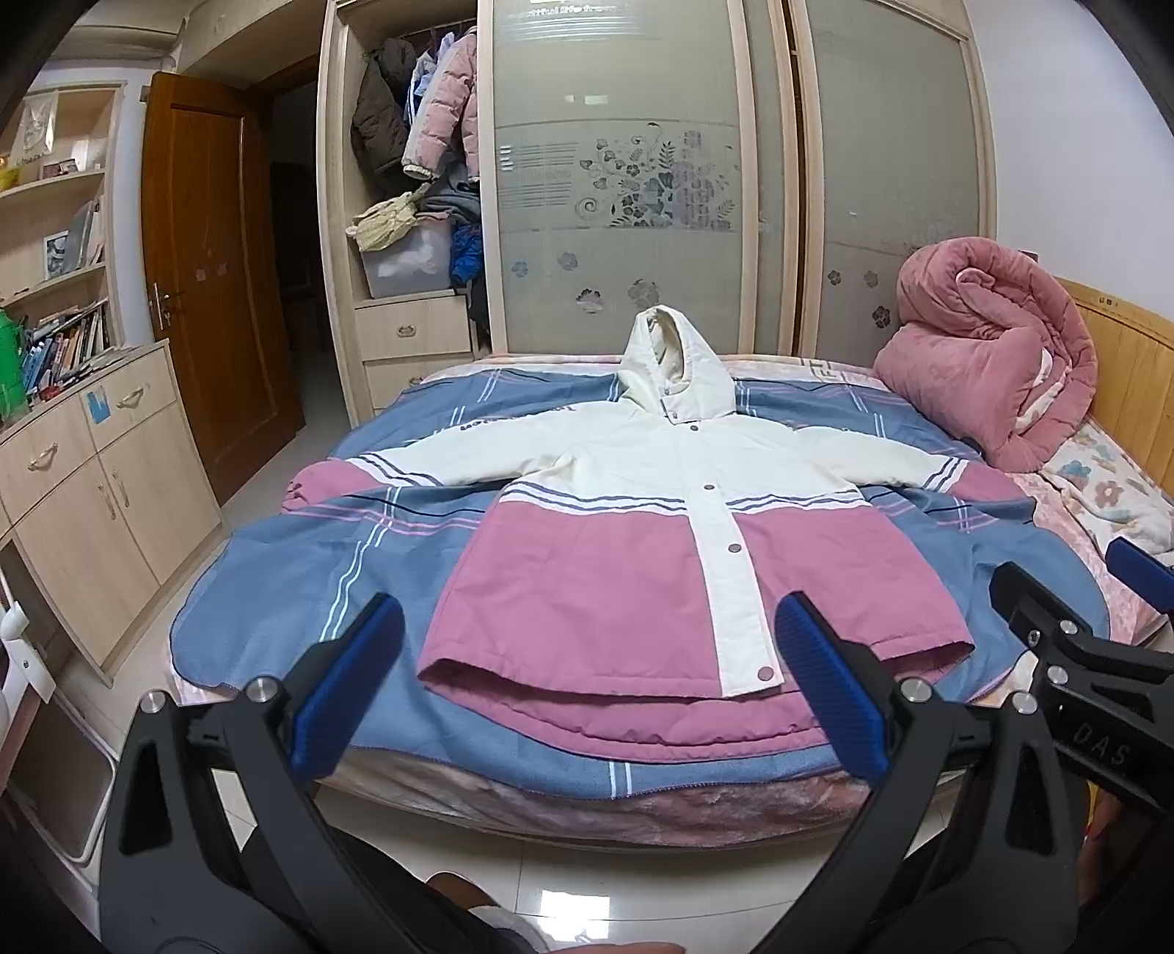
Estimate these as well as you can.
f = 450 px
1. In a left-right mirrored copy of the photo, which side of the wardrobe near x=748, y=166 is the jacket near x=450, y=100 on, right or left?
right
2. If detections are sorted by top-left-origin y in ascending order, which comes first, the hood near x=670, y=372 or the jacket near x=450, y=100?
the jacket
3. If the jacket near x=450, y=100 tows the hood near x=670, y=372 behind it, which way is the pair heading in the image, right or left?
left
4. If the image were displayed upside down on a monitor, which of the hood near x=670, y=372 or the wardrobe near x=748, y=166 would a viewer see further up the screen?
the hood
